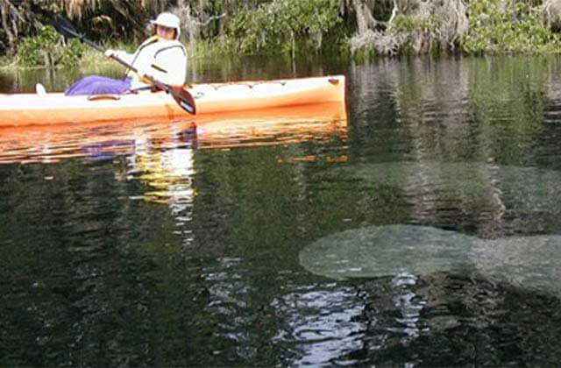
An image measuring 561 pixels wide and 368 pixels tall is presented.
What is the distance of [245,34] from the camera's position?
106 ft

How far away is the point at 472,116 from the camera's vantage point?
12.2m

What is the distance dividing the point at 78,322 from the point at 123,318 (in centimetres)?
23

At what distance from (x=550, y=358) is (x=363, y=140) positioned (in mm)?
6552

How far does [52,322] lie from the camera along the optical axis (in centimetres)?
470

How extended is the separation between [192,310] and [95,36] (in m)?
28.0

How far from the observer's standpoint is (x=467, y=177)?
317 inches

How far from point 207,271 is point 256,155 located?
4.25m

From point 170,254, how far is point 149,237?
49 centimetres

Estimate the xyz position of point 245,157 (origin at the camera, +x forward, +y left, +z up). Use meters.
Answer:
(9.55, 0.38, 0.29)

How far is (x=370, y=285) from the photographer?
5.11m

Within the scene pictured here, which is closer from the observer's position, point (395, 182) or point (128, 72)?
point (395, 182)

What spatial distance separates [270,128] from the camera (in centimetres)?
1186

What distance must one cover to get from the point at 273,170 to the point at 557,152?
2951 mm

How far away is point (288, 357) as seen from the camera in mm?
4168

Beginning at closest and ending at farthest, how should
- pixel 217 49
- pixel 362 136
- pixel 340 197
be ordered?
pixel 340 197 → pixel 362 136 → pixel 217 49

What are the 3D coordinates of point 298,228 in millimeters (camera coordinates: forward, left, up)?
(6410, -131, -322)

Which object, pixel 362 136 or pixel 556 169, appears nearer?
pixel 556 169

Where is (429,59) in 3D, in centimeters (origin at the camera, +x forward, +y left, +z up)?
(2603, -438, 369)

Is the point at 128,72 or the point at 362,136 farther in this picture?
the point at 128,72

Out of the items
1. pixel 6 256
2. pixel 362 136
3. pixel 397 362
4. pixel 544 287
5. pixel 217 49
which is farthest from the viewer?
pixel 217 49

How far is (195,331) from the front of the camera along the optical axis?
14.8 ft

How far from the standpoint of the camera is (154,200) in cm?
747
